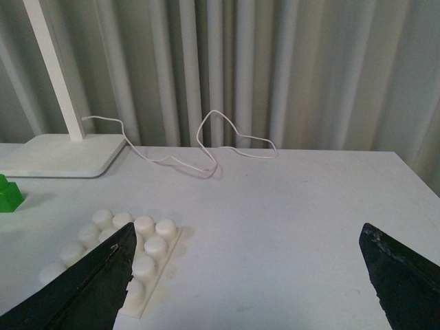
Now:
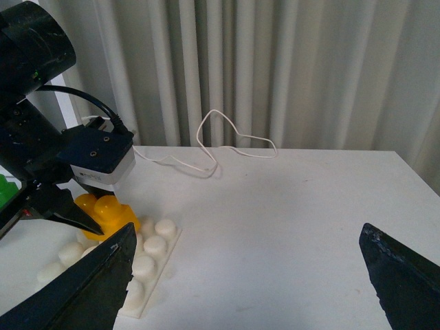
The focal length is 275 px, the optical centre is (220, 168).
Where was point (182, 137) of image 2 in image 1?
[182, 137]
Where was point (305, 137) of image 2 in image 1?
[305, 138]
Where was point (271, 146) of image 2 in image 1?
[271, 147]
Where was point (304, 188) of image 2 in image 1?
[304, 189]
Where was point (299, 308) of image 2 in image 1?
[299, 308]
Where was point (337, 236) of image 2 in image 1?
[337, 236]
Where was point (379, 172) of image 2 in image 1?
[379, 173]
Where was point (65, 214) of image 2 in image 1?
moved
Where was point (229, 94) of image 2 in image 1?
[230, 95]
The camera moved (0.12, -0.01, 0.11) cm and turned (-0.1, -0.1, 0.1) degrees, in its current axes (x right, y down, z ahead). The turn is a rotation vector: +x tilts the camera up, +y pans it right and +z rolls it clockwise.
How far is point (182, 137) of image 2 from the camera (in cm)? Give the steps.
Match in image 1: (182, 137)
Lens distortion: small
Without the rotation = (182, 137) rotated by (0.1, 0.1, -0.1) degrees = (182, 137)
Shift in x = 182 − 182 = 0 px, too small to triangulate
Depth by eye ≈ 63.8 cm
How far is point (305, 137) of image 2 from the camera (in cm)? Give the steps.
Match in image 1: (305, 138)
Lens distortion: small
Without the rotation = (305, 138) rotated by (0.1, 0.1, -0.1) degrees = (305, 137)
Shift in x = 305 − 305 = 0 px, too small to triangulate
Depth by eye ≈ 62.4 cm
